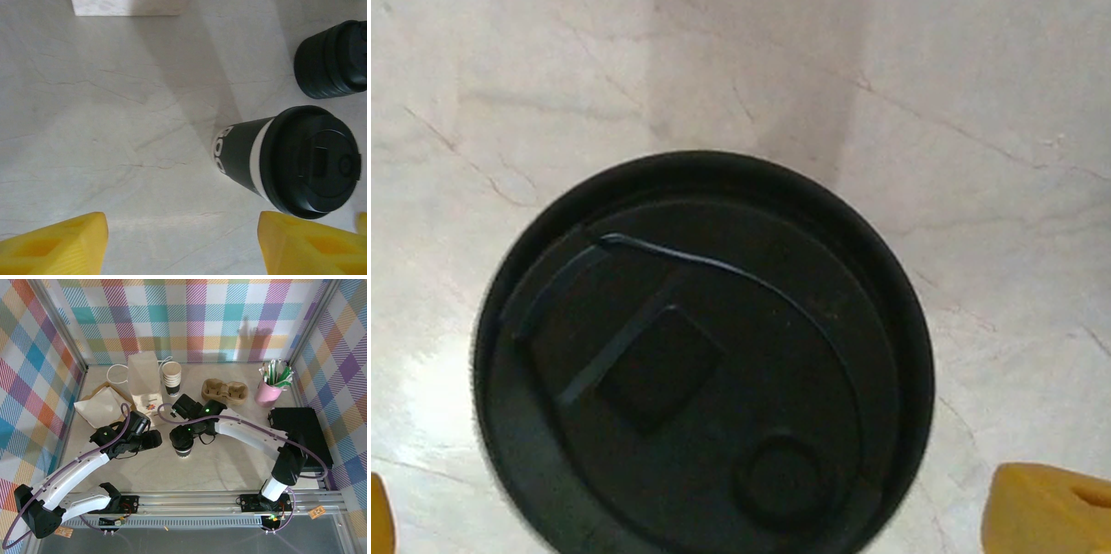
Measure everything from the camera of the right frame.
[request] Distance the end effector must still advance to draw level with the lid at (706,373)?
1: 69mm 2: 35mm
[reply] 2
